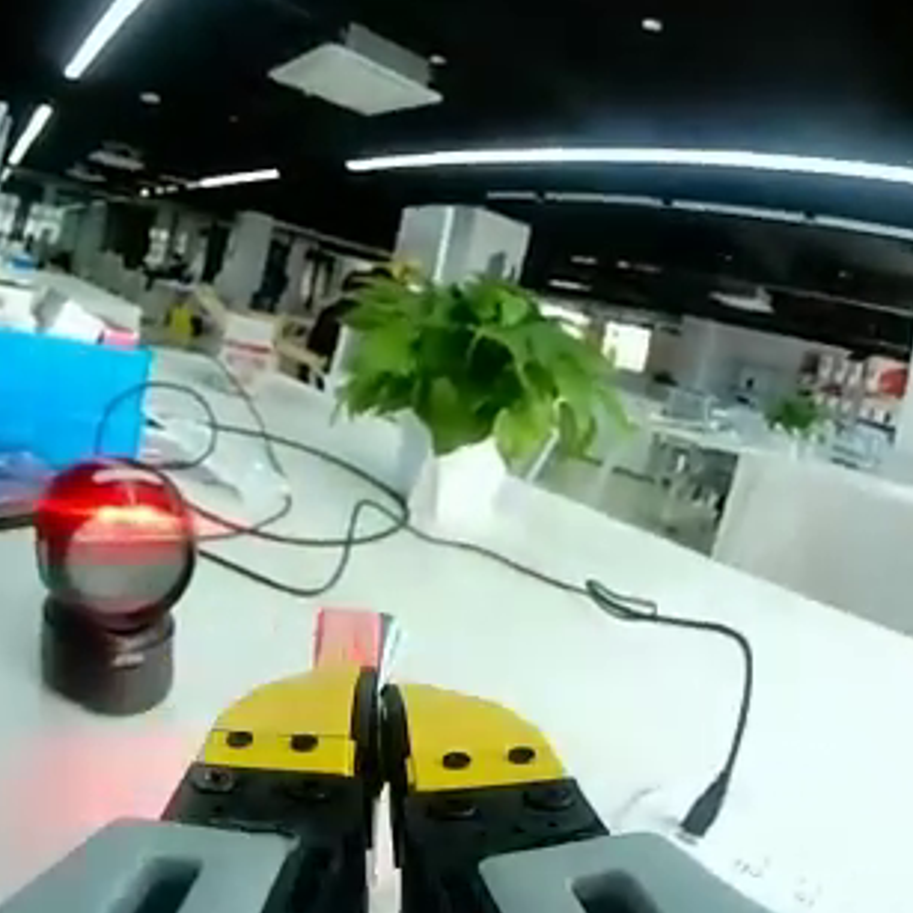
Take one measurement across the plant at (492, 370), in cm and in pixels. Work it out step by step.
Physical size ≈ 31.9 cm
Edge pixels: (349, 370), (611, 370)
Size in the image = 611 − 349 = 262 px
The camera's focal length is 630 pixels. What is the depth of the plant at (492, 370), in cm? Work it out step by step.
Distance from the camera = focal length × physical size ÷ size in the image = 630 × 31.9 ÷ 262 = 76.7 cm
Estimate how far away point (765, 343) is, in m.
4.826
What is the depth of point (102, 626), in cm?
28.4
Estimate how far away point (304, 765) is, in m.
0.072
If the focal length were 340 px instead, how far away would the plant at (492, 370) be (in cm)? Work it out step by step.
Distance from the camera = focal length × physical size ÷ size in the image = 340 × 31.9 ÷ 262 = 41.4 cm
